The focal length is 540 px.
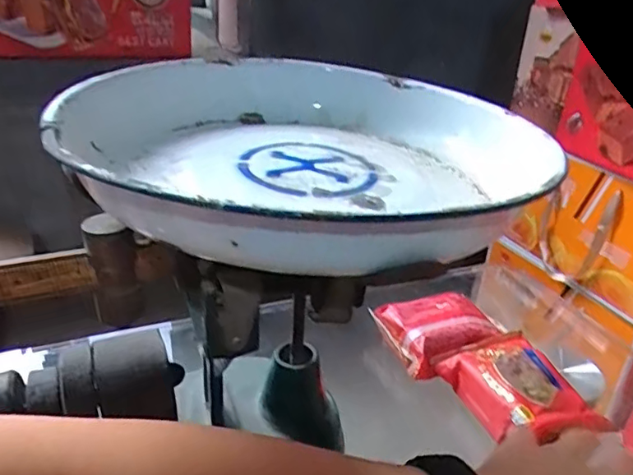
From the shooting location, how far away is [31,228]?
313 mm

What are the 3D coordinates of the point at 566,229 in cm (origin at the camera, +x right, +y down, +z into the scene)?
(52.2, -1.6, 112.7)

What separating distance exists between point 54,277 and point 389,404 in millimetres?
390

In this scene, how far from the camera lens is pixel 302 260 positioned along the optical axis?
213 mm

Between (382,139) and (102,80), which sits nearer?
(102,80)

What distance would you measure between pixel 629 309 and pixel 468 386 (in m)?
0.69

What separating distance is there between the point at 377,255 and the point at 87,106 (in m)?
0.27

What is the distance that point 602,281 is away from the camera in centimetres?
104.4

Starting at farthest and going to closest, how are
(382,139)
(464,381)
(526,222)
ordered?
(526,222)
(464,381)
(382,139)

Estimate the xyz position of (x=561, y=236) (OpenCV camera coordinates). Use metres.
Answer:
(0.514, -0.003, 1.133)

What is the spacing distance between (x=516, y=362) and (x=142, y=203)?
370 mm

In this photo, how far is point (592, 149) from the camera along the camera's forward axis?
1.03 metres

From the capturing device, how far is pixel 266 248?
0.21 meters

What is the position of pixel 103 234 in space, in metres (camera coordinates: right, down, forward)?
(-0.113, -0.002, 0.285)

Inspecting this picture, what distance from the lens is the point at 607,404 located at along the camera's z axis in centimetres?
105.2

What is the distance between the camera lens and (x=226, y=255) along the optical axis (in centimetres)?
22.0

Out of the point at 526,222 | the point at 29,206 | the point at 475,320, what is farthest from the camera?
the point at 526,222

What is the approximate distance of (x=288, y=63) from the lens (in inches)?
16.88

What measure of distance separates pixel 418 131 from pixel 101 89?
0.22 m

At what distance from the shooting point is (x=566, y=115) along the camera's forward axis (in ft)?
3.56

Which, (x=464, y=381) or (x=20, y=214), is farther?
(x=464, y=381)

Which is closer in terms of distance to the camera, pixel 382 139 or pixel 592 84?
pixel 382 139

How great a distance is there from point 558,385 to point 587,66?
806mm
